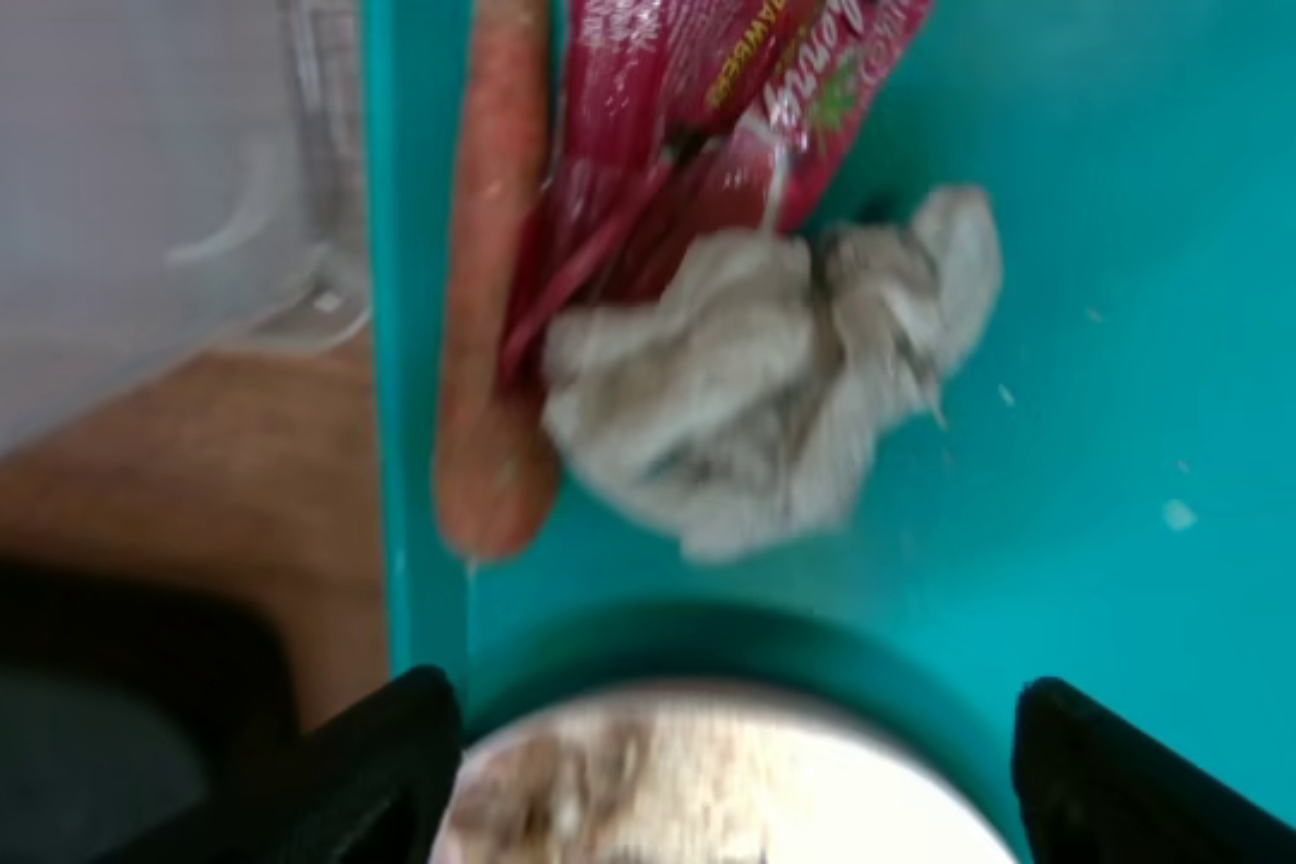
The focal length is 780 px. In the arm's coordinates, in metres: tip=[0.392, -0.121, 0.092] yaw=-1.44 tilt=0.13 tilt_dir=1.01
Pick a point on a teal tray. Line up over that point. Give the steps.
Teal tray: at (1234, 152)
Where the gripper would land: (764, 511)
Offset right in the image ≈ 0.085 m
Offset up in the image ≈ 0.063 m
Image right, in the arm's axes = (cos(yaw), sin(yaw)) = (cos(-1.44), sin(-1.44)) = (0.130, -0.991)
Image up, in the arm's axes = (-sin(yaw), cos(yaw)) = (0.991, 0.130)
Move = offset right × image right + offset up × image up = 0.085 × (0.130, -0.991) + 0.063 × (0.991, 0.130) = (0.073, -0.076) m
Target = tip + move = (0.392, -0.121) + (0.073, -0.076) = (0.465, -0.197) m
Length of the move = √(0.073² + (-0.076)²) = 0.105 m
Lined up to begin with (within 0.02 m)? 0.105 ≥ 0.02, so no
